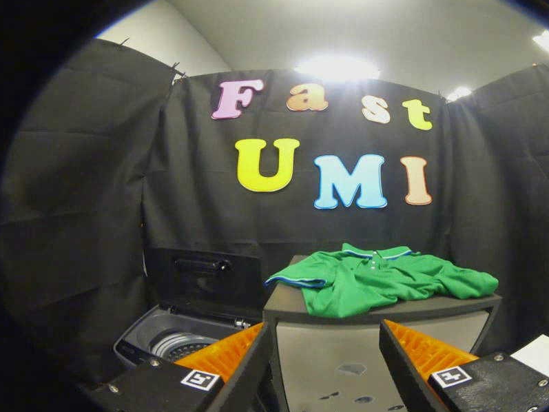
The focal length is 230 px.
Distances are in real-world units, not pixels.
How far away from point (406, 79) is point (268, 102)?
1.054 meters

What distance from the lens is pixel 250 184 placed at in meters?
1.112

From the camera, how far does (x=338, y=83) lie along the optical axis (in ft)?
3.762

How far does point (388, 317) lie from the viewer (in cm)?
21.8

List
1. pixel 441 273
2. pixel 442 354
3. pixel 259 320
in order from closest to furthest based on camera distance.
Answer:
pixel 442 354
pixel 441 273
pixel 259 320

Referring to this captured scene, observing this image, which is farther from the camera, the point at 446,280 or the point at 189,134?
the point at 189,134

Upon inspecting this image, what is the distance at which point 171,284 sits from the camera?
0.595m

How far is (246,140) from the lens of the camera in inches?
44.38

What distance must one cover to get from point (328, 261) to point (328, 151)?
807mm

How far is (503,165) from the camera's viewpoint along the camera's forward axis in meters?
0.645

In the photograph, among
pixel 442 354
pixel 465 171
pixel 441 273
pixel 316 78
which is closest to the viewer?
pixel 442 354

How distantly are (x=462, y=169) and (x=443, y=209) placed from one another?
294mm

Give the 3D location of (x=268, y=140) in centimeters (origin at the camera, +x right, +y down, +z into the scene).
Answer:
(-4.6, -38.6, 113.3)

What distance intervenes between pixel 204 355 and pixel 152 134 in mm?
1202

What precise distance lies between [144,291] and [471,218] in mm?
1669

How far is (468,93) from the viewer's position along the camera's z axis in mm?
874

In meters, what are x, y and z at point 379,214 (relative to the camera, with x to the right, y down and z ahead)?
(0.504, 0.041, 1.010)

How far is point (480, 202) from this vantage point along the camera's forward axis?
76.8 centimetres

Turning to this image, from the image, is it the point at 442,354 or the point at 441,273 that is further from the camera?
the point at 441,273

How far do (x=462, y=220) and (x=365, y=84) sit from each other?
109.3cm

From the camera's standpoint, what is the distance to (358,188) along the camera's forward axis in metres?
1.046

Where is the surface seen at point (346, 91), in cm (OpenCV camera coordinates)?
(36.8, -79.8, 113.2)

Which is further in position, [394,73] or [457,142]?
[394,73]
